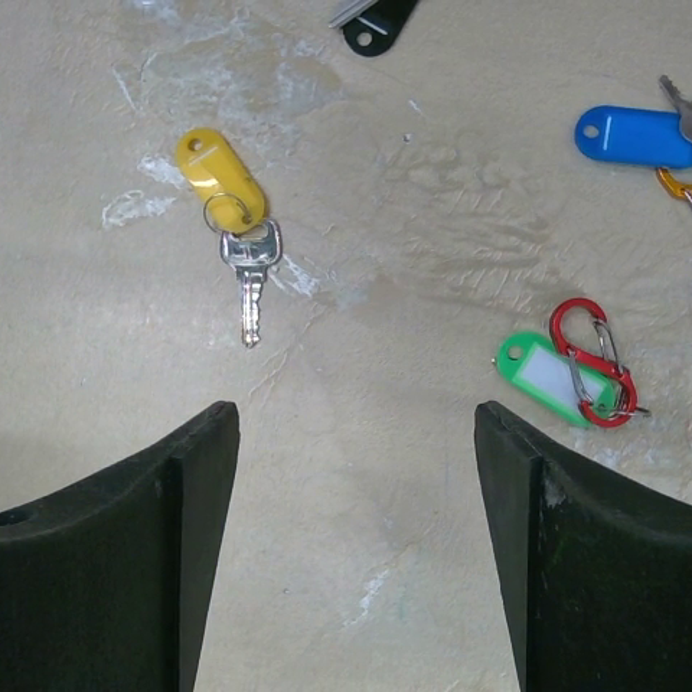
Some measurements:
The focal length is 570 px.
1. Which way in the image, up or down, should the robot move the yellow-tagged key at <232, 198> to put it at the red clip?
down
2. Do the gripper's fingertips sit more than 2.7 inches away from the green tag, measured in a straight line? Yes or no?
yes
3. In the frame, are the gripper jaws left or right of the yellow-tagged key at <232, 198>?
right
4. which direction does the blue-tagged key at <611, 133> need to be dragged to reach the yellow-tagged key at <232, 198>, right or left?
left
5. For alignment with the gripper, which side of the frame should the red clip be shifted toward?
left
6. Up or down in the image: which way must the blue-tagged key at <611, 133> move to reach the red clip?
down
